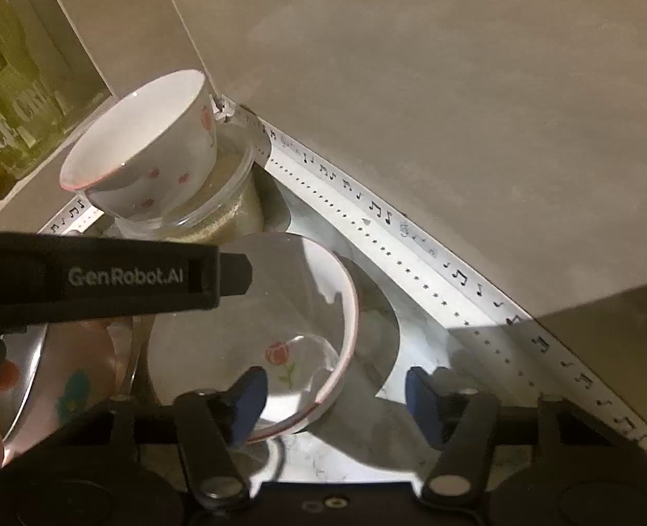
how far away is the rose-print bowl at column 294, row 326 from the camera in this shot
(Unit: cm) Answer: 23.4cm.
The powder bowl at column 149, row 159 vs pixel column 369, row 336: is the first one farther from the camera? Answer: No.
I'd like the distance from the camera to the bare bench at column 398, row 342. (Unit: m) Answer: 0.216m.
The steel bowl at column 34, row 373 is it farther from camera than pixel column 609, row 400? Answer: Yes.
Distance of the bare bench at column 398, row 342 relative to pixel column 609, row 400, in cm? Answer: 12.5cm.
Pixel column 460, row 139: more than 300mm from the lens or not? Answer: No.
